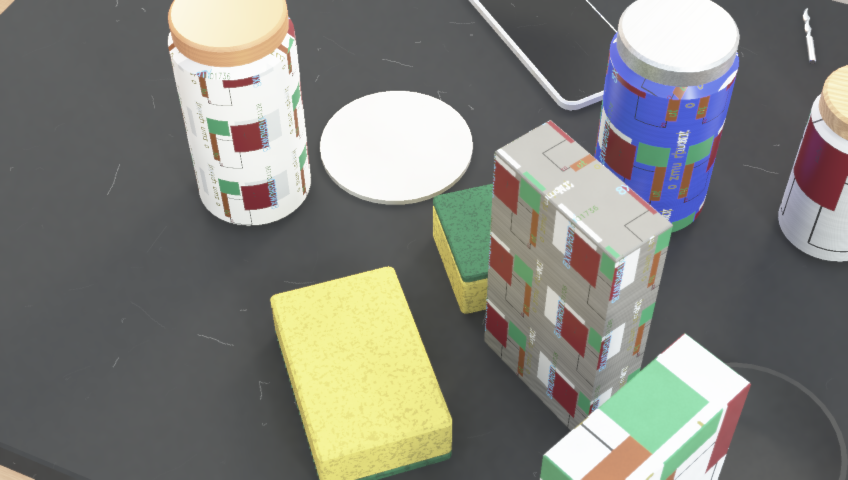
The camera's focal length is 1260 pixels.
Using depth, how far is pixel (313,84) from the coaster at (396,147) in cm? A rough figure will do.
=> 9 centimeters
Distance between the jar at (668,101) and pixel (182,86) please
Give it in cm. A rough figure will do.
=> 28 centimeters
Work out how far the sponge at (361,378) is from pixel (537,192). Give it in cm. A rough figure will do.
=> 15 centimeters
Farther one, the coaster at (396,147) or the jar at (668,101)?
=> The coaster
